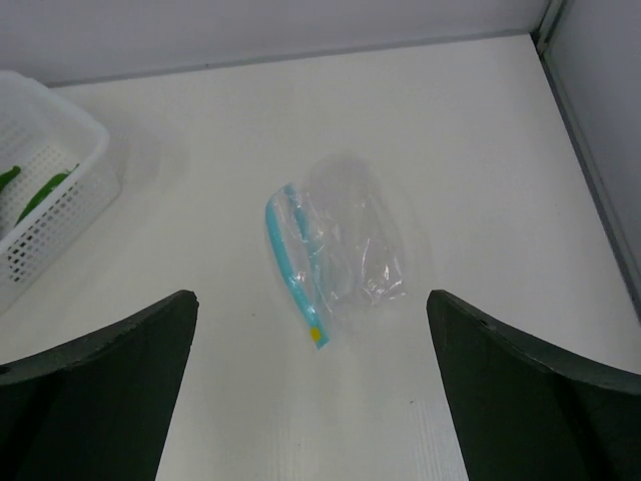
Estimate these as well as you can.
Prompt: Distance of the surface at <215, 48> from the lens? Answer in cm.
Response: Approximately 64.6 centimeters.

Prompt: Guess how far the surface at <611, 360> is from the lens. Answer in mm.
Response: Approximately 405 millimeters.

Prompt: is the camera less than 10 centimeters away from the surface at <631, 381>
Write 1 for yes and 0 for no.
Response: 1

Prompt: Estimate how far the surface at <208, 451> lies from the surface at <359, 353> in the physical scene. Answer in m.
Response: Approximately 0.188 meters.

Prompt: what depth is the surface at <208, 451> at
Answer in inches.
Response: Approximately 16.0 inches.

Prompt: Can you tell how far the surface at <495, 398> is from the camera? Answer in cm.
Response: Approximately 9.3 centimeters.

